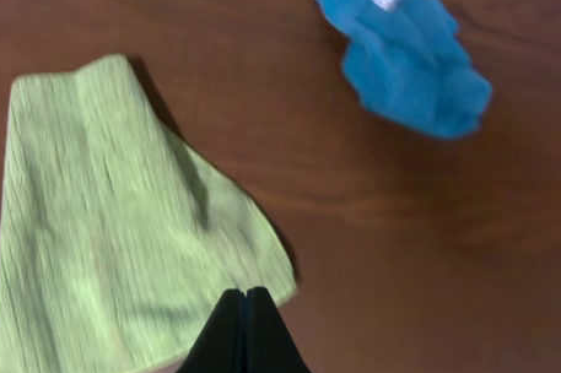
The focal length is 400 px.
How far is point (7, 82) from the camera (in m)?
0.422
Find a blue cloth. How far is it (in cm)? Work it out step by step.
Pixel: (414, 79)
Endpoints: (351, 82), (457, 24)
Span in pixels = sqrt((457 - 351)^2 + (82 - 24)^2) = 121 px
Physical span ≈ 12.9 cm
Distance = focal length * physical span / span in pixels = 400 * 12.9 / 121 = 42.6 cm
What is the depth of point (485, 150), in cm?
43.1
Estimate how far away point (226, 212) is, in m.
0.382
